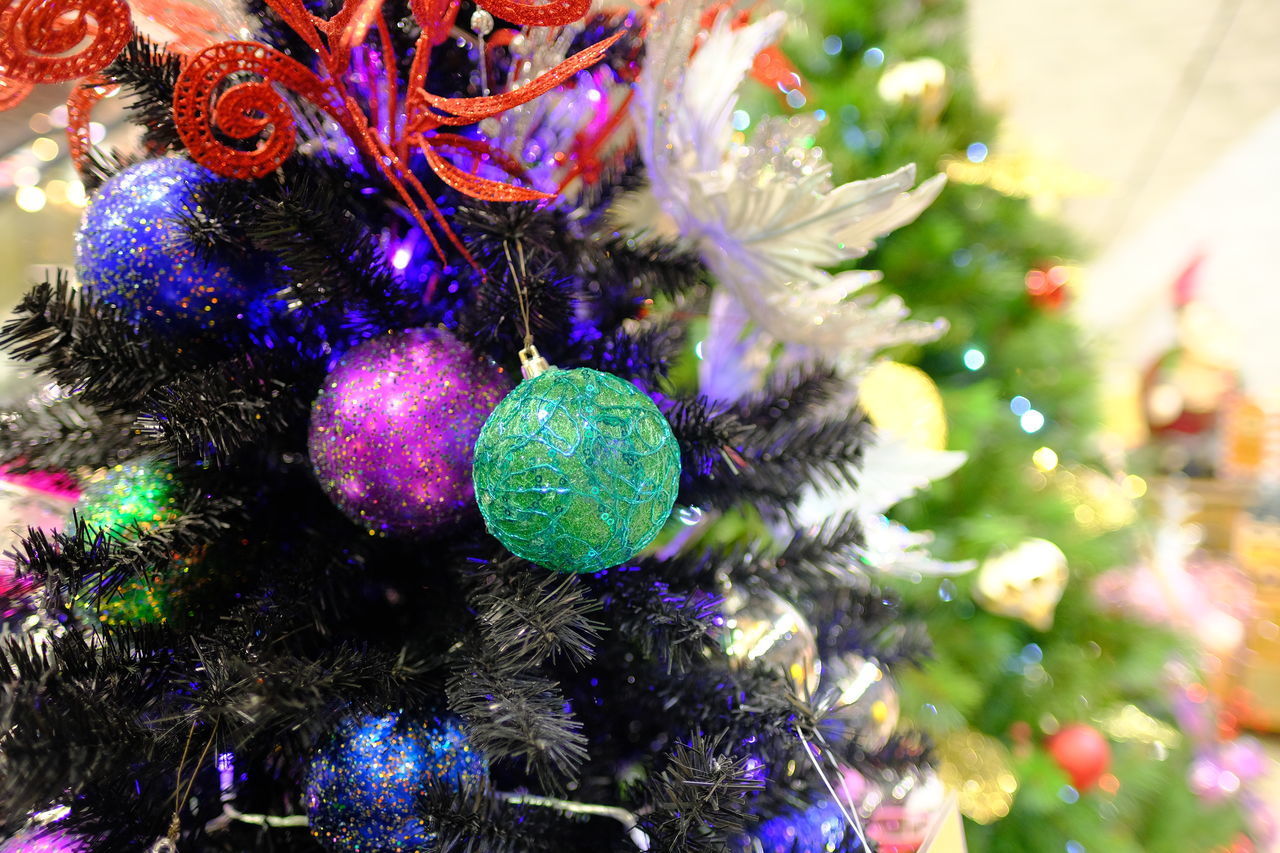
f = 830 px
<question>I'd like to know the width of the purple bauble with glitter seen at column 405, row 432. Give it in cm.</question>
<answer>8.5 cm</answer>
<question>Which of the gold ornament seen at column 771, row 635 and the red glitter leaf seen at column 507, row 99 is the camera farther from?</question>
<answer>the gold ornament</answer>
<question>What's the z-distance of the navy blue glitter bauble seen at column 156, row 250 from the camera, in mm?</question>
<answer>337 mm</answer>
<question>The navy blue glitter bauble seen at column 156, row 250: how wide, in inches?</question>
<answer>2.9 in</answer>
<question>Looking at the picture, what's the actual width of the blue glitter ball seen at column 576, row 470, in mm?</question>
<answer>74 mm</answer>
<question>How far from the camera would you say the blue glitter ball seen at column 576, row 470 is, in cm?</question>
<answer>29.4 cm</answer>
